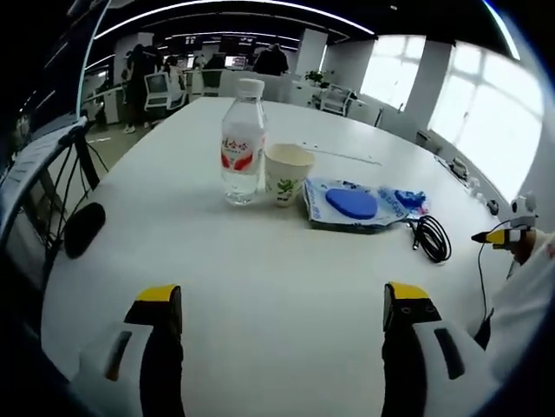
the paper cup @ column 287, row 174, width 2.2 in
Work out how long the paper cup @ column 287, row 174 is. 3.6 in
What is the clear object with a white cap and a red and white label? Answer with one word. Bottle
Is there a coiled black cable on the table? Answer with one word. Yes
Which object has the greater depth, the paper cup @ column 287, row 174 or the thin white strip @ column 342, row 155? the thin white strip
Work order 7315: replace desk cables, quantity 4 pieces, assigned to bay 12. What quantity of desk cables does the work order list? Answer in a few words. 4 pieces
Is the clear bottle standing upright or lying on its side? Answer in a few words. standing upright
